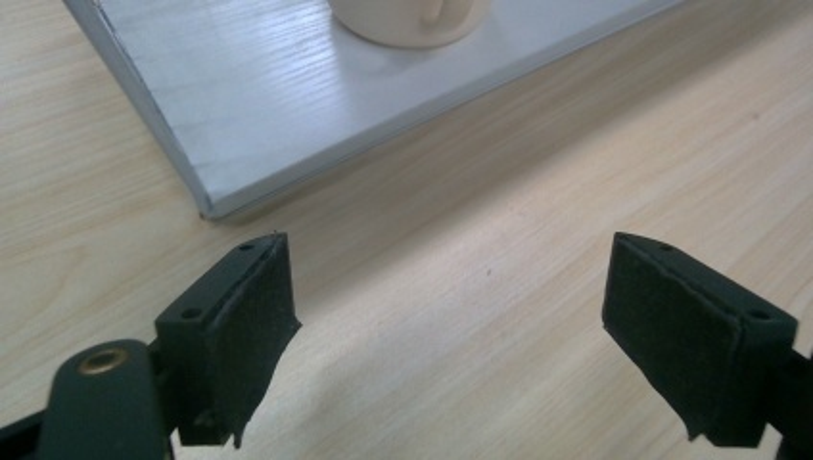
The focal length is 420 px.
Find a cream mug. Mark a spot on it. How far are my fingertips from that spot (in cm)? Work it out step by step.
Where the fingertips would meet: at (442, 257), depth: about 11.4 cm
Cream mug: at (399, 23), depth: about 18.3 cm
Ahead = object depth - fingertip depth = 18.3 - 11.4 = 6.9 cm
Right of the fingertips: about -1.3 cm
Down from the fingertips: about -9.9 cm
Distance = sqrt(ahead^2 + right^2 + down^2) = sqrt(6.9^2 + (-1.3)^2 + (-9.9)^2) = 12.1 cm
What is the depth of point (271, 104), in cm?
17.7
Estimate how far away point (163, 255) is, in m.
0.15
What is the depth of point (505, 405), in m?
0.14
